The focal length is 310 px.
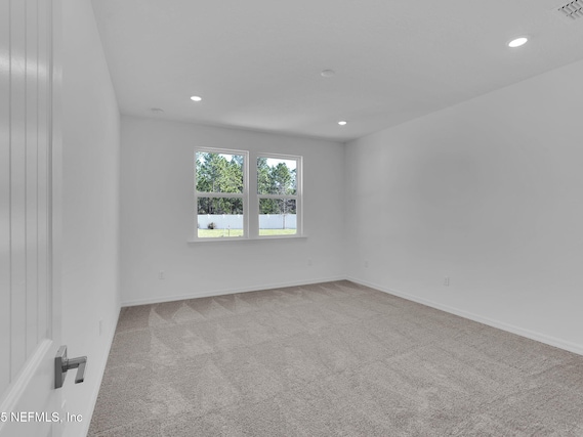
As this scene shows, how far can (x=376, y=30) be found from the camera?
2.24 m

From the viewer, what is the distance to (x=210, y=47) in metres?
2.48

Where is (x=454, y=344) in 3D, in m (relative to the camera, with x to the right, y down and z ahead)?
(1.52, 1.17, 2.89)

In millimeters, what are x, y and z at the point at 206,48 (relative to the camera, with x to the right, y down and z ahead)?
(-671, -1345, 2497)

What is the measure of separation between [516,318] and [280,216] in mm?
3465

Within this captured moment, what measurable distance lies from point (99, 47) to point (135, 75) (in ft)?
2.15

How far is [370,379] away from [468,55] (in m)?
2.71

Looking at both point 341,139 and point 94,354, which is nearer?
point 94,354

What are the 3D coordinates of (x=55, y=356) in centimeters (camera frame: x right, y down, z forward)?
(-55, 33, 75)

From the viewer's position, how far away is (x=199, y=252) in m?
4.62

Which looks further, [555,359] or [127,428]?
[555,359]

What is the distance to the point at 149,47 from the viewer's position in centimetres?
248

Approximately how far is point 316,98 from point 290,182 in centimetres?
203

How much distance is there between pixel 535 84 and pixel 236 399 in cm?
379

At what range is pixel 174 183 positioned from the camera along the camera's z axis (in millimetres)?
4473

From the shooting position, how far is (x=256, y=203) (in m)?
5.04

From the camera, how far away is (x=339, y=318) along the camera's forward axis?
363cm

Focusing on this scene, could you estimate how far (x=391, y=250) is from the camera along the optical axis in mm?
4703

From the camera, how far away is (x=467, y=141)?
143 inches

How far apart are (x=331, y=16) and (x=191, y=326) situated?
10.3 ft

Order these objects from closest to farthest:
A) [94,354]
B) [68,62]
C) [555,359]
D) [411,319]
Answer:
[68,62], [94,354], [555,359], [411,319]

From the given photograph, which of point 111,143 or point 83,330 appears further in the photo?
point 111,143

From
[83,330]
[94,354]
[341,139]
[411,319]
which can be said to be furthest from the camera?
[341,139]
